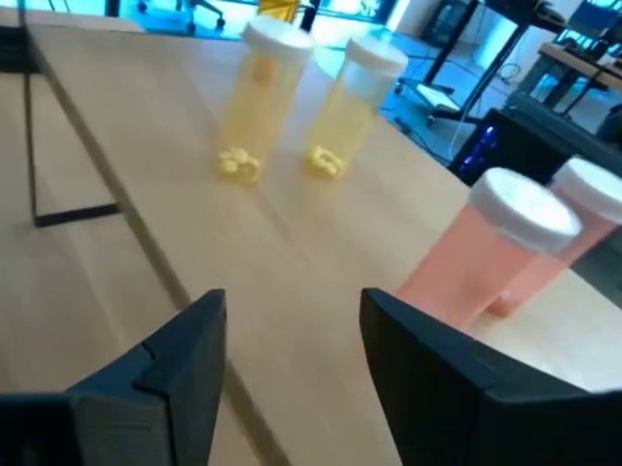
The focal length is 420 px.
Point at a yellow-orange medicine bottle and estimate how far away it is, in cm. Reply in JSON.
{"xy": [280, 44], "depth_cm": 14.0}
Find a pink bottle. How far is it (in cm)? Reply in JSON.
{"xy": [605, 201], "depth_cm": 13.1}
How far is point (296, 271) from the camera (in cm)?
15.4
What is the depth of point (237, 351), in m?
0.121
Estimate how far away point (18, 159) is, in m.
0.359
